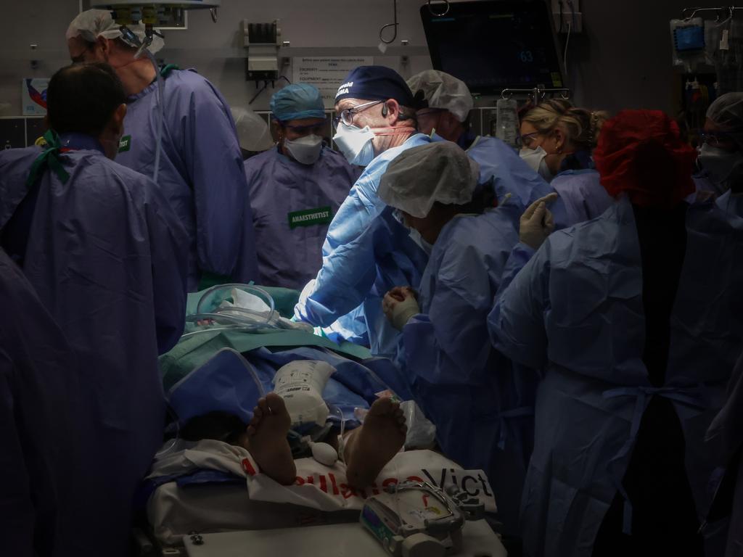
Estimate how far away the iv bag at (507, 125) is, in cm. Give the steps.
Opposite edges: (509, 98), (507, 143)
True size ≈ 19.9 cm
Apparent size = √((509 - 507)² + (143 - 98)²) = 45 px
Focal length ≈ 950 px
Depth = focal length × true size / apparent size = 950 × 19.9 / 45 = 420.1 cm
